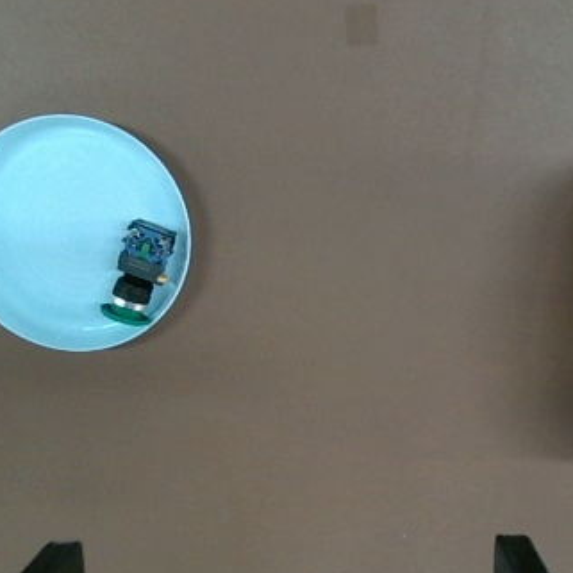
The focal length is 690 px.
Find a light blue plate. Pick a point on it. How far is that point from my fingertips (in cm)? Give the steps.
Where the fingertips would meet: at (294, 549), depth ≈ 16.4 cm
Light blue plate: at (49, 195), depth ≈ 54.5 cm
Ahead = object depth - fingertip depth = 54.5 - 16.4 = 38.1 cm
Right of the fingertips ≈ -21.8 cm
Down from the fingertips ≈ -13.5 cm
Straight-line distance = √(ahead² + right² + down²) = √(38.1² + (-21.8)² + (-13.5)²) = 45.9 cm
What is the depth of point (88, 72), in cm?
52.7
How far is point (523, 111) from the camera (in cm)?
54.2
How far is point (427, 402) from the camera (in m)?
0.59
